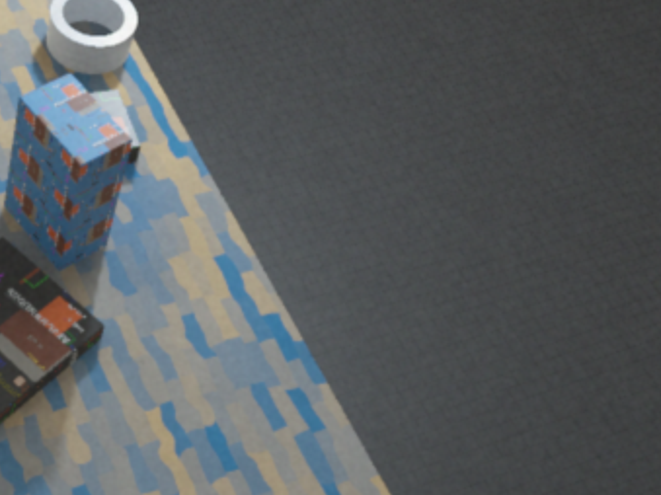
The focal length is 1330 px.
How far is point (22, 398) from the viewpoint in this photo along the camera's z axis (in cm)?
124.5

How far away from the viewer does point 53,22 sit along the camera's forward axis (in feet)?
4.939

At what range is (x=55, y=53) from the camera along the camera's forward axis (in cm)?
153.0

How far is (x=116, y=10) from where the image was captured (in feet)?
5.126

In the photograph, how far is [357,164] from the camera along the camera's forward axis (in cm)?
243.3

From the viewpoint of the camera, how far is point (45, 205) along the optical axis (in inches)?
51.83

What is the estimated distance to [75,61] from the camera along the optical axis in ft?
4.993
